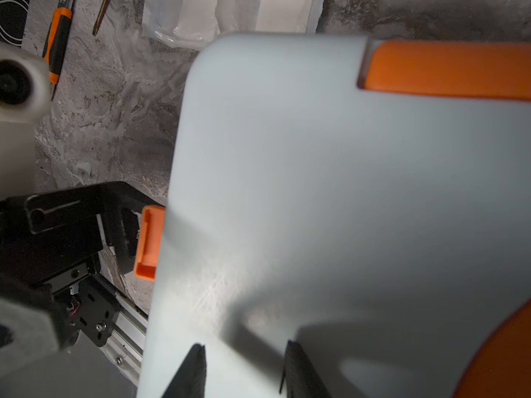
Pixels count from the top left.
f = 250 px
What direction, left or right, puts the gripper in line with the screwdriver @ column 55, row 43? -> Confirmed: left.
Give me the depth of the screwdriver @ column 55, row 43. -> Close to 0.332 m.
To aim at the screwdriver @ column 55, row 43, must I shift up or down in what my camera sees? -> Up from the camera's view.
